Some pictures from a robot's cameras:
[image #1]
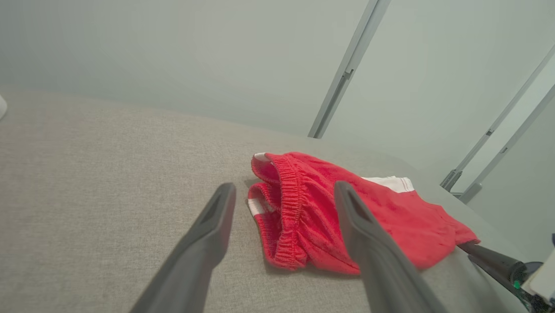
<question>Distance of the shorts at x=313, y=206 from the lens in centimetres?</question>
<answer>19.9 cm.</answer>
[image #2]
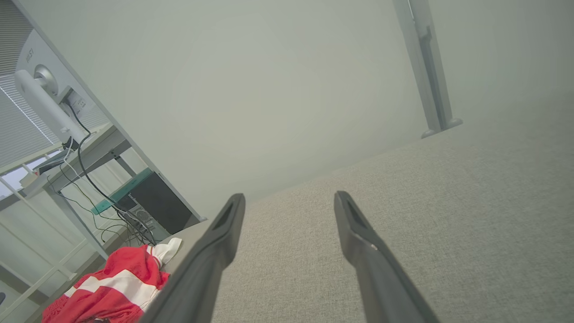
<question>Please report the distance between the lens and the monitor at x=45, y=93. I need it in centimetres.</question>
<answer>92.8 cm.</answer>
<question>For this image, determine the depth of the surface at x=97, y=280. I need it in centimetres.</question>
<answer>42.6 cm.</answer>
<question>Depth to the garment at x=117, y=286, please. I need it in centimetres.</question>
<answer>38.6 cm.</answer>
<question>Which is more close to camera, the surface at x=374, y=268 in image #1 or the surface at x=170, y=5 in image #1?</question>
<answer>The surface at x=374, y=268 in image #1.</answer>
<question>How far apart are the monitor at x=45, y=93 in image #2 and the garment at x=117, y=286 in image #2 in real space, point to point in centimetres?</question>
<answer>109.7 cm.</answer>
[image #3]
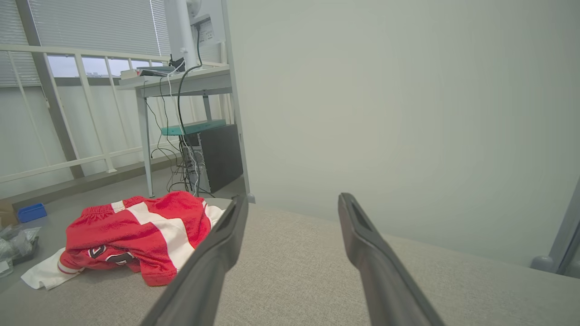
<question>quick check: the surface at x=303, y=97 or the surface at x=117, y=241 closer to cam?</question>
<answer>The surface at x=117, y=241.</answer>
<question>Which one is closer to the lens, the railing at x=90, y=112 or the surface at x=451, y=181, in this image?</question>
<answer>The surface at x=451, y=181.</answer>
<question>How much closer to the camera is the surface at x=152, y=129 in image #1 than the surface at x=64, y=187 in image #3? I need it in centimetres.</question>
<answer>138.6 cm.</answer>
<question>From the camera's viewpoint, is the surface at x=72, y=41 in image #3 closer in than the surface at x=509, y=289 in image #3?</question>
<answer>Nope.</answer>
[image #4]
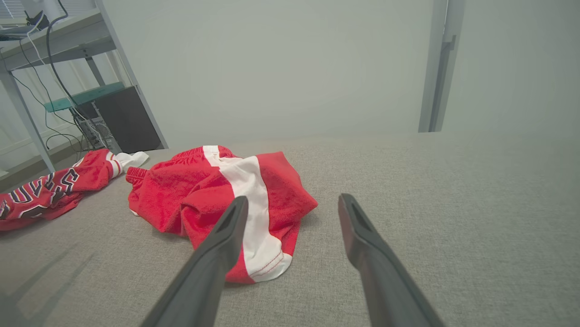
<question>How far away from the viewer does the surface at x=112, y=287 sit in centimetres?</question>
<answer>22.1 cm.</answer>
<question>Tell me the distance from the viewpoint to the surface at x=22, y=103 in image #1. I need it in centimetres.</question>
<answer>27.8 cm.</answer>
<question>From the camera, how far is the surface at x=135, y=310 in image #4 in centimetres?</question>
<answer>19.8 cm.</answer>
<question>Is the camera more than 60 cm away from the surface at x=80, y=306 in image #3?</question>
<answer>Nope.</answer>
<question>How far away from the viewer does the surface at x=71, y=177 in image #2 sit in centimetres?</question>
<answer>107.1 cm.</answer>
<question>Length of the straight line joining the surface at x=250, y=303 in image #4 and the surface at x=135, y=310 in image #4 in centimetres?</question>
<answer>10.9 cm.</answer>
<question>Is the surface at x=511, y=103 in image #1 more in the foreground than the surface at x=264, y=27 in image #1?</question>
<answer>Nope.</answer>
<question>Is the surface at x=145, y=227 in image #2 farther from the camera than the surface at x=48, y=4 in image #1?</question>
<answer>Yep.</answer>
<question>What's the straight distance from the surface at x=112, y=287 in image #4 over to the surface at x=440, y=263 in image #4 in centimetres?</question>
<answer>30.9 cm.</answer>
